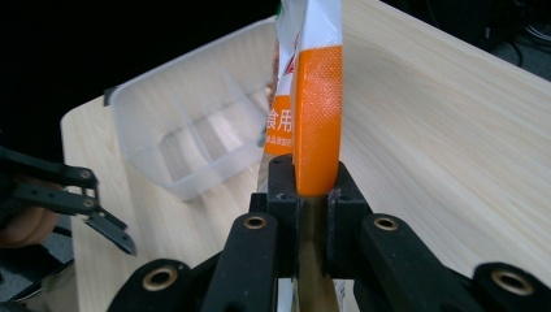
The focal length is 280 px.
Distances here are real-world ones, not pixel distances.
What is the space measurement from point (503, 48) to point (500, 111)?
145.4cm

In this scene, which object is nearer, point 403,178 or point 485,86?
point 403,178

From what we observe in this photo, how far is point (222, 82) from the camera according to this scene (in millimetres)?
401

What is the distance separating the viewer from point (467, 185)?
0.968 ft

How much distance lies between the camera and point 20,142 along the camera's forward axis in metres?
0.93

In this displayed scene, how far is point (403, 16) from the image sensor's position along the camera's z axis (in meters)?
0.49

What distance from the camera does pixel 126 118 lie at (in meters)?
0.34

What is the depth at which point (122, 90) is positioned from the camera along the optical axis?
33.7cm

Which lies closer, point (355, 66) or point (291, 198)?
point (291, 198)

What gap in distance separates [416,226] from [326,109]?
0.25m

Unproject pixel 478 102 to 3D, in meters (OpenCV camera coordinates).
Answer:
(0.258, -0.068, 0.355)

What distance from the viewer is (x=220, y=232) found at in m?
0.31

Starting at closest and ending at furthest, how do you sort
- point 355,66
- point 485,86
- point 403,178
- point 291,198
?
point 291,198 < point 403,178 < point 485,86 < point 355,66

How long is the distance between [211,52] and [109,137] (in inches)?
8.25

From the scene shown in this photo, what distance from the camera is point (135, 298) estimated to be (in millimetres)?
50

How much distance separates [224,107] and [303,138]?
1.187 feet

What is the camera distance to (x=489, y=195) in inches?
11.21

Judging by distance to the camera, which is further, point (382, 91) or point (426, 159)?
point (382, 91)

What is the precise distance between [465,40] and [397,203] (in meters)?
1.31

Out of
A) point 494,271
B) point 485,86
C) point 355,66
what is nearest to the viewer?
point 494,271

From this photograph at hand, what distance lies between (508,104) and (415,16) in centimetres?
125.4

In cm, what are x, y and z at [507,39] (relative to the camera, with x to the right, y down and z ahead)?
(117.7, -58.9, 142.1)

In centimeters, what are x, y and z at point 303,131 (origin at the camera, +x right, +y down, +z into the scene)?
(0.8, -0.7, 8.0)
